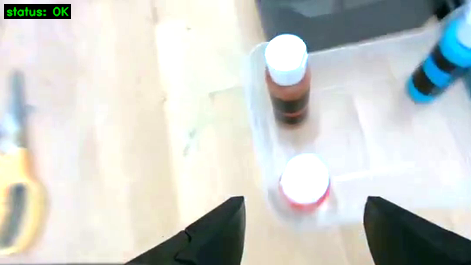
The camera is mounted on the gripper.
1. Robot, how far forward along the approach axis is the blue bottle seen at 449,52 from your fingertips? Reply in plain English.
The blue bottle seen at 449,52: 117 millimeters.
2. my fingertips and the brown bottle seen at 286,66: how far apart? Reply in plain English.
About 94 millimeters from the brown bottle seen at 286,66.
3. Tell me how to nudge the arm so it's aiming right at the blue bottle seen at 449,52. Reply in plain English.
Shift 111 millimeters to the right and 56 millimeters up.
